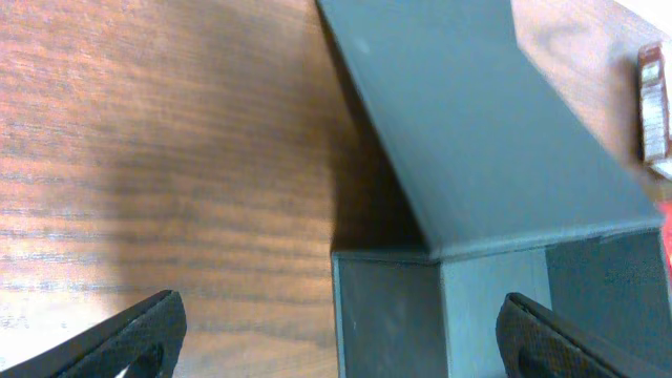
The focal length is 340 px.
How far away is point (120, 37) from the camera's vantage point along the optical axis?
6.19 inches

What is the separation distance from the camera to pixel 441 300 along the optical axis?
0.126 metres

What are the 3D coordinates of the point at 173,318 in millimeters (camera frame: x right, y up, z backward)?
(-44, -35, -91)

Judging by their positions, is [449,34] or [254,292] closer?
[254,292]

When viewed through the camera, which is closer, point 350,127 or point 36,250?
point 36,250

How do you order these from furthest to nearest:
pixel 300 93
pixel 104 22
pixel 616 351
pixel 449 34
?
pixel 449 34, pixel 300 93, pixel 104 22, pixel 616 351

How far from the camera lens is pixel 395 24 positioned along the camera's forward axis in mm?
222

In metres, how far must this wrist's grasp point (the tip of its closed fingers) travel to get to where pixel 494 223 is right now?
0.084

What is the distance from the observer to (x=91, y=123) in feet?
0.485

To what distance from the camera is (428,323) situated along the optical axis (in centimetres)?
13.2

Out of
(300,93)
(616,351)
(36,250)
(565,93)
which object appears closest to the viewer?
(616,351)

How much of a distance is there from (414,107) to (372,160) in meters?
0.053

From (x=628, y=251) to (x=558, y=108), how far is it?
10.8 cm

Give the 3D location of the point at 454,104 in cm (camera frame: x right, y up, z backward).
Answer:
(6.4, 4.7, -18.9)

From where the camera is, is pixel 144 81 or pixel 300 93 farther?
pixel 300 93

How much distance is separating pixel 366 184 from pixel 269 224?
66 millimetres

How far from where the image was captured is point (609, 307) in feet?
0.763

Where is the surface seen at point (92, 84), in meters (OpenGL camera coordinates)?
(-0.109, 0.046, -0.150)

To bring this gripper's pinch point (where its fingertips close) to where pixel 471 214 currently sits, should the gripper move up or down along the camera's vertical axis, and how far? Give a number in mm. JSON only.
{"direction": "up", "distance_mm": 23}

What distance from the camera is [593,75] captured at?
0.369 metres

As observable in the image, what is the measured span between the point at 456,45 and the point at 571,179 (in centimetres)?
11.8

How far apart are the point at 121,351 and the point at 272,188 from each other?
11.8 centimetres

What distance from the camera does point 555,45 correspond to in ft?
1.117

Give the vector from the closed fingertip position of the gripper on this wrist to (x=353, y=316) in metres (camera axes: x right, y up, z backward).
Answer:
(0.009, -0.033, -0.083)

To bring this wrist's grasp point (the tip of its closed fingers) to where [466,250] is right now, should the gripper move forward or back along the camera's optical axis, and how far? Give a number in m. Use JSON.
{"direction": "forward", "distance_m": 0.033}

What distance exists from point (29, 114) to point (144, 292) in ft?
0.285

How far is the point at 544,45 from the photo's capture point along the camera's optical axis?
32.9 centimetres
